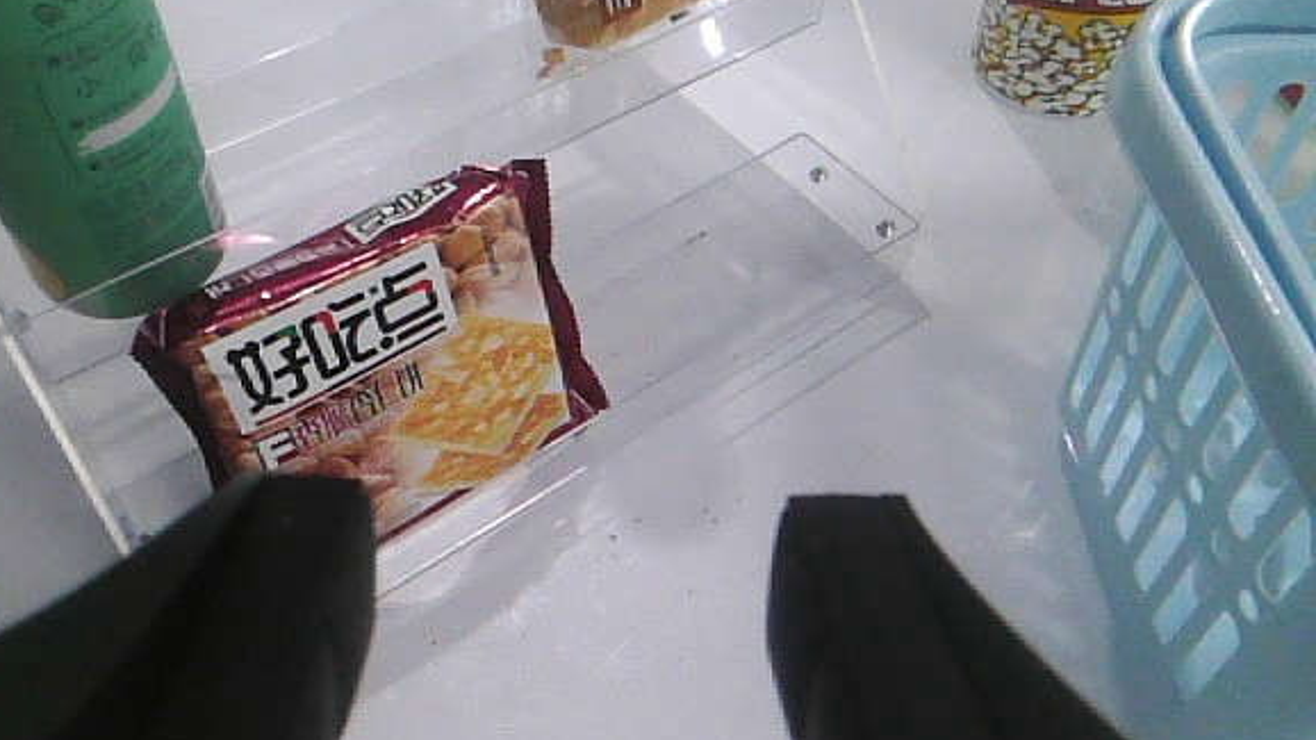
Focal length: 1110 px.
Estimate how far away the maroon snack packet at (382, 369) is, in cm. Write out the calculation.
Real size ≈ 13.5 cm
Edge pixels: (203, 454), (561, 286)
Size in pixels = √((561 − 203)² + (454 − 286)²) = 395 px
Distance from the camera = focal length × real size ÷ size in pixels = 1110 × 13.5 ÷ 395 = 37.9 cm
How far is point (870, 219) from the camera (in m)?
0.540
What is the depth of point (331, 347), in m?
0.358
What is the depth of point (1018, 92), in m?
0.593
